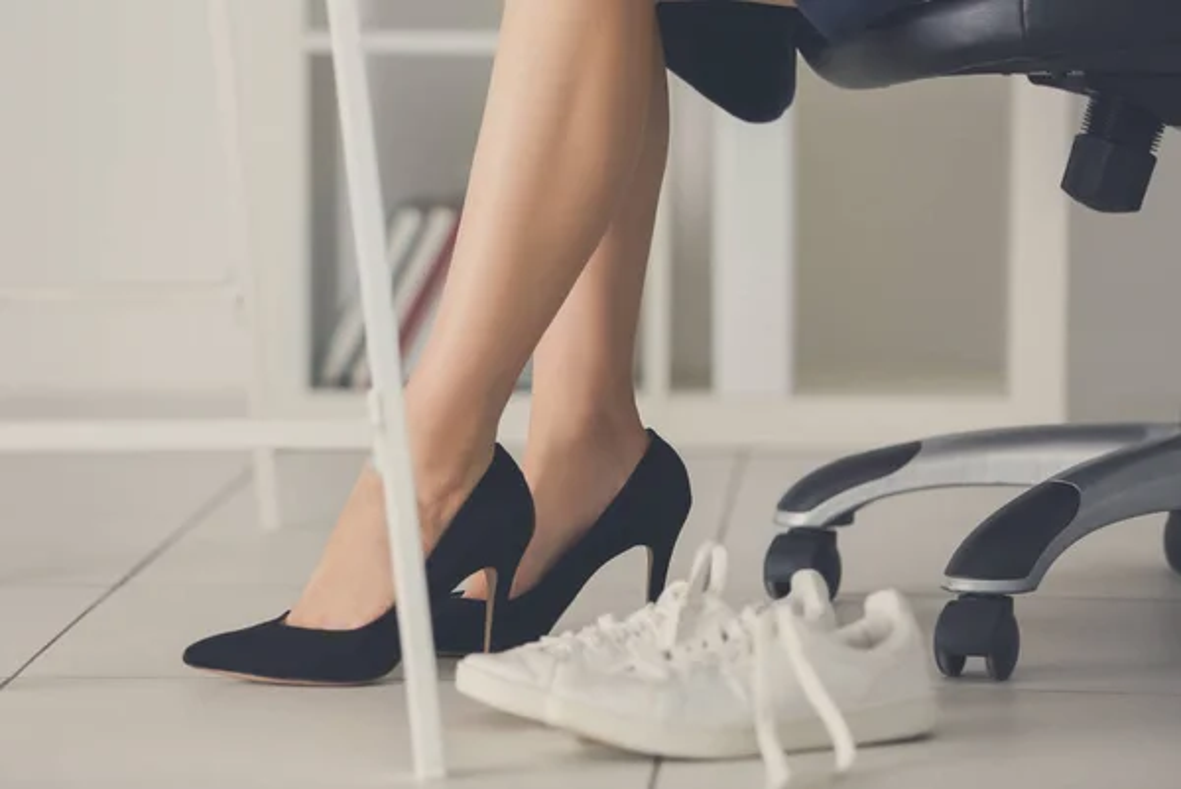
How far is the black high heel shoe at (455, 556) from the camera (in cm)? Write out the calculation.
Edges: (189, 665), (510, 455)
True size across the view ≈ 24.7 cm
Apparent size = sqrt((510 - 189)^2 + (665 - 455)^2) = 384 px
Focal length ≈ 3060 px
Distance = focal length * true size / apparent size = 3060 * 24.7 / 384 = 196.8 cm
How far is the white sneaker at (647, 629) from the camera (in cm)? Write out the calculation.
Edges: (454, 681), (815, 674)
True size across the view ≈ 21.9 cm
Apparent size = sqrt((815 - 454)^2 + (681 - 674)^2) = 361 px
Distance = focal length * true size / apparent size = 3060 * 21.9 / 361 = 185.6 cm
